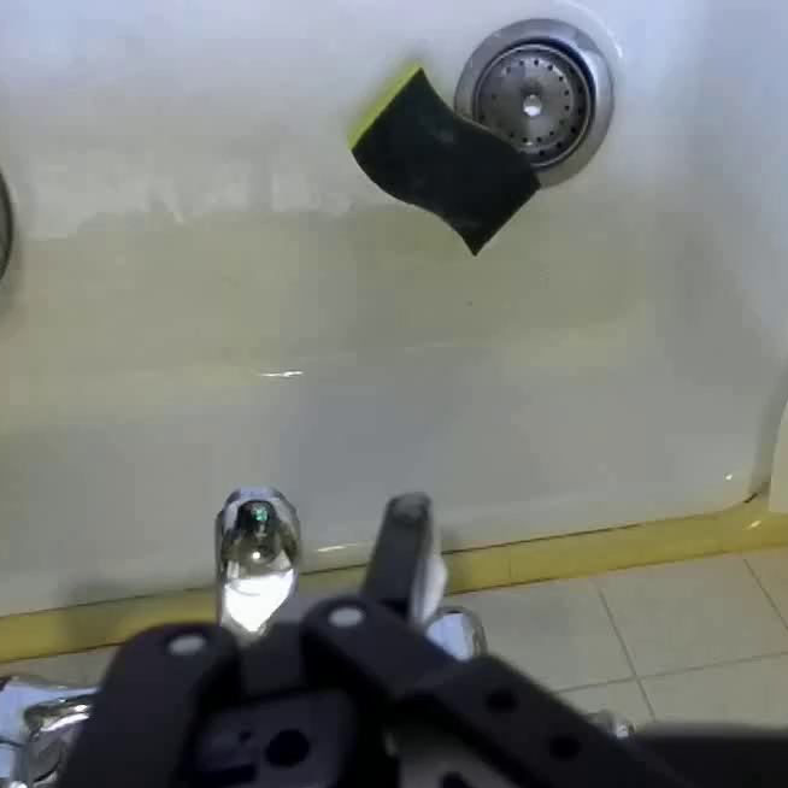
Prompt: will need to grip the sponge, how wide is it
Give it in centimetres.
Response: 7

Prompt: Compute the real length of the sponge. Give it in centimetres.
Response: 11

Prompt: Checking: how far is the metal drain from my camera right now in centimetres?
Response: 60

